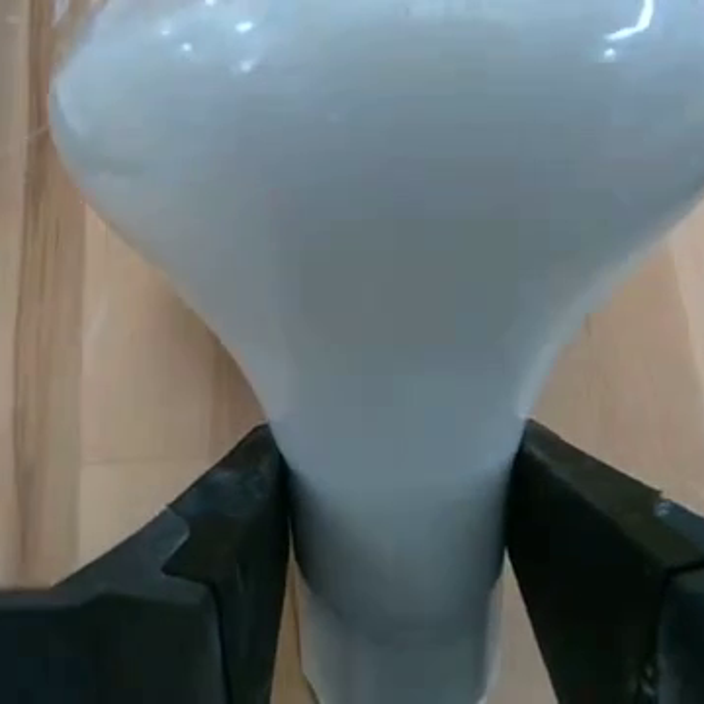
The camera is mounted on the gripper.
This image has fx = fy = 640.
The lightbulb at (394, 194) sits sixty millimetres from the gripper's fingertips.
